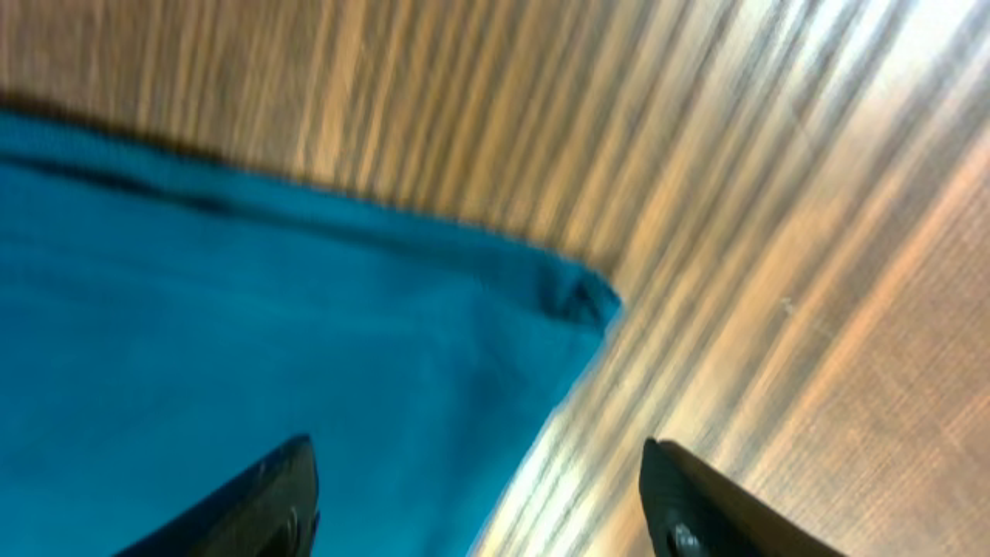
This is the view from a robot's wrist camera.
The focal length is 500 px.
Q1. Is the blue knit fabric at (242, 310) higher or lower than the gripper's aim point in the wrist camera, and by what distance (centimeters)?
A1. up 1.2

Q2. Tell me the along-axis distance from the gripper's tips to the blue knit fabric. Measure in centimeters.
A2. 3.7

